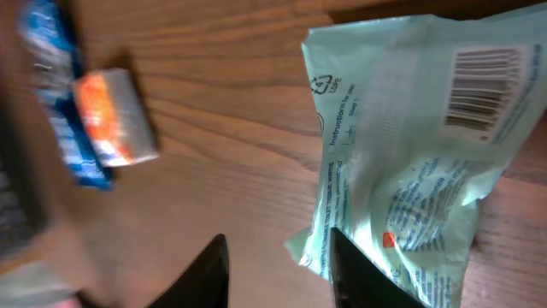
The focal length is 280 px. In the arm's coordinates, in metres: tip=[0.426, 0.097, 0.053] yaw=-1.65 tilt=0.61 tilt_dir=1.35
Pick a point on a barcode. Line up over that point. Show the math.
Barcode: pixel (487, 76)
Going straight down, the gripper lands at: (341, 185)
Error right in the image ≈ 0.050 m
Error up in the image ≈ 0.058 m
Image right, in the arm's axes = (cos(yaw), sin(yaw)) = (cos(-1.65), sin(-1.65)) = (-0.079, -0.997)
Image up, in the arm's axes = (-sin(yaw), cos(yaw)) = (0.997, -0.079)
Move = error right × image right + error up × image up = 0.050 × (-0.079, -0.997) + 0.058 × (0.997, -0.079) = (0.054, -0.054) m
Goal = tip + move = (0.426, 0.097) + (0.054, -0.054) = (0.480, 0.043) m
Length of the move = √(0.054² + (-0.054)²) = 0.076 m
Lined up already (within 0.02 m)? 0.076 ≥ 0.02, so no
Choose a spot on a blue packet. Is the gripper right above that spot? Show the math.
Blue packet: pixel (48, 37)
Going straight down, the gripper lands at: (341, 185)
Error right in the image ≈ -0.253 m
Error up in the image ≈ 0.076 m
Image right, in the arm's axes = (cos(yaw), sin(yaw)) = (cos(-1.65), sin(-1.65)) = (-0.079, -0.997)
Image up, in the arm's axes = (-sin(yaw), cos(yaw)) = (0.997, -0.079)
Move = error right × image right + error up × image up = -0.253 × (-0.079, -0.997) + 0.076 × (0.997, -0.079) = (0.096, 0.246) m
Goal = tip + move = (0.426, 0.097) + (0.096, 0.246) = (0.522, 0.343) m
Length of the move = √(0.096² + 0.246²) = 0.264 m
Lined up (within 0.02 m)? 0.264 ≥ 0.02, so no
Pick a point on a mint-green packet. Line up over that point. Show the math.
Mint-green packet: pixel (428, 81)
Going straight down, the gripper lands at: (341, 185)
Error right in the image ≈ 0.034 m
Error up in the image ≈ 0.056 m
Image right, in the arm's axes = (cos(yaw), sin(yaw)) = (cos(-1.65), sin(-1.65)) = (-0.079, -0.997)
Image up, in the arm's axes = (-sin(yaw), cos(yaw)) = (0.997, -0.079)
Move = error right × image right + error up × image up = 0.034 × (-0.079, -0.997) + 0.056 × (0.997, -0.079) = (0.053, -0.038) m
Goal = tip + move = (0.426, 0.097) + (0.053, -0.038) = (0.479, 0.059) m
Length of the move = √(0.053² + (-0.038)²) = 0.065 m
Lined up already (within 0.02 m)? 0.065 ≥ 0.02, so no
